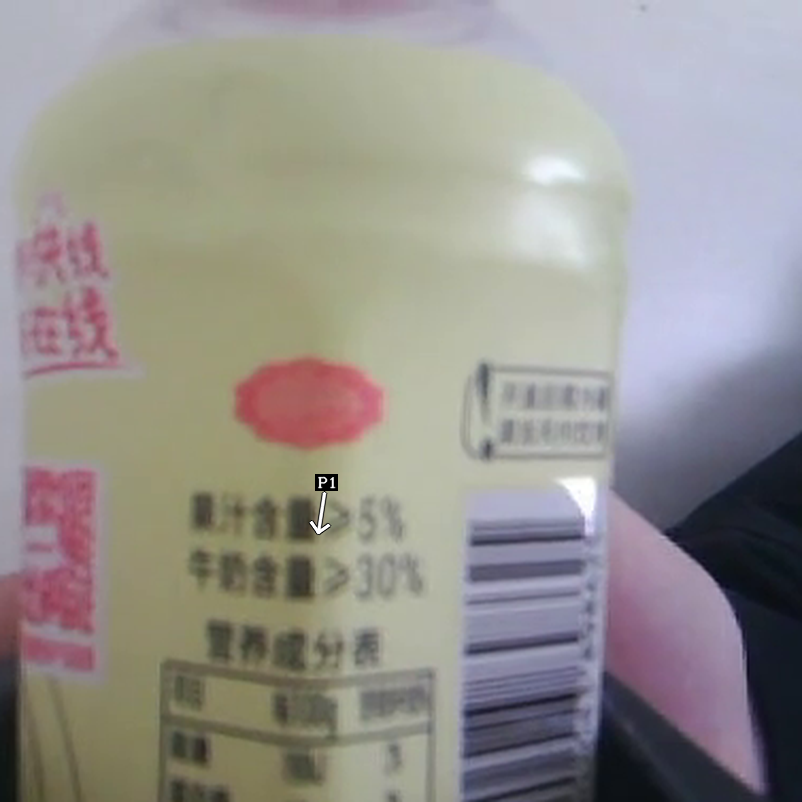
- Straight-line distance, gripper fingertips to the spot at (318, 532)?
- 51 millimetres.
